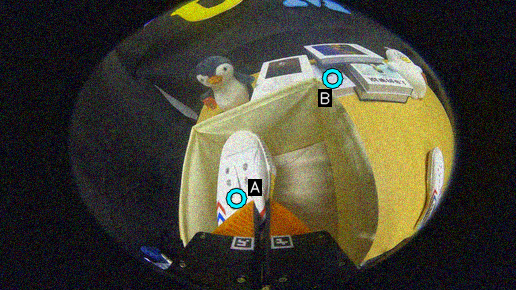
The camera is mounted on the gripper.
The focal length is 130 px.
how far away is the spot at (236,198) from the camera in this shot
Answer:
Approximately 13.4 centimeters.
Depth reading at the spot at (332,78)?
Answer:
Approximately 28.8 centimeters.
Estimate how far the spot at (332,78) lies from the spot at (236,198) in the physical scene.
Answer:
Approximately 40.9 centimeters.
